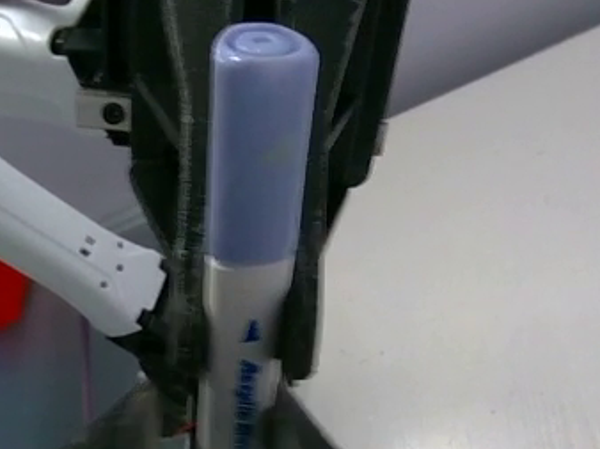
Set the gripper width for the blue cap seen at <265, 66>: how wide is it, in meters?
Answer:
0.012 m
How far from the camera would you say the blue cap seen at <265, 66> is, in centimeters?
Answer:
7.9 cm
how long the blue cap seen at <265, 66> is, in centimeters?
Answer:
3.1 cm
